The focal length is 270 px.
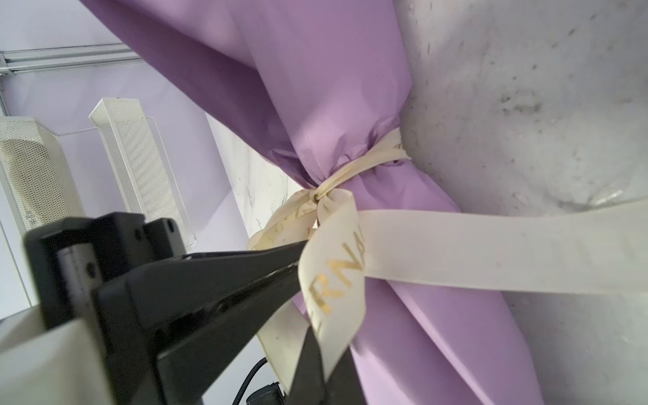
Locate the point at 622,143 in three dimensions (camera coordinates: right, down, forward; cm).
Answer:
(9.3, -1.7, 8.4)

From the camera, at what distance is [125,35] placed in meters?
0.116

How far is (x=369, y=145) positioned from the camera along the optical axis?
130mm

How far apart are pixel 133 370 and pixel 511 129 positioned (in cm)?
16.4

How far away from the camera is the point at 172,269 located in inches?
4.05

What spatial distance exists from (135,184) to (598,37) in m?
0.631

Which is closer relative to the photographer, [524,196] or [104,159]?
[524,196]

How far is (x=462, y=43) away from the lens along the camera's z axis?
11.1 centimetres

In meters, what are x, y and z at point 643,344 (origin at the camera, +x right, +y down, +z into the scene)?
(0.112, 0.046, 0.099)

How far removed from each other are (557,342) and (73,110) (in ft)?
2.874

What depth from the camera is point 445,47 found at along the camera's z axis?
118mm

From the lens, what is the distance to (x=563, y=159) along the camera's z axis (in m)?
0.097

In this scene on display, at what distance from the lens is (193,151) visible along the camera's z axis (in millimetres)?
718

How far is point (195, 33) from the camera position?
0.121 metres

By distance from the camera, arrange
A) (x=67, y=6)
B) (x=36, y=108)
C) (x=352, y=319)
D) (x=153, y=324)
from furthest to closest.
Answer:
(x=36, y=108) > (x=67, y=6) > (x=153, y=324) > (x=352, y=319)

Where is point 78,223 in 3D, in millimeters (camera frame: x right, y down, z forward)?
(-96, 7, 106)

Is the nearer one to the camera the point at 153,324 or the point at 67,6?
the point at 153,324

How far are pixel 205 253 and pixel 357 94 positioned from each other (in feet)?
0.326

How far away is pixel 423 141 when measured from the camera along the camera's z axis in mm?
146

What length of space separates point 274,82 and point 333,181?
49mm

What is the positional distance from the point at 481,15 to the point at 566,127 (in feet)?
0.165

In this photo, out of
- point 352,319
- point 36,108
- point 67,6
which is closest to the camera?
point 352,319

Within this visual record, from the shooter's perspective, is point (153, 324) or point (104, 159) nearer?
point (153, 324)
